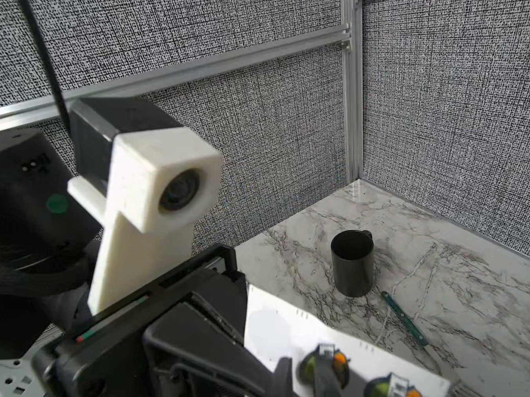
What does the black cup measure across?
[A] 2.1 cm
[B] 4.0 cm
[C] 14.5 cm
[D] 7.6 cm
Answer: D
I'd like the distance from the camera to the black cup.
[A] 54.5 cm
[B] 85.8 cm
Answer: A
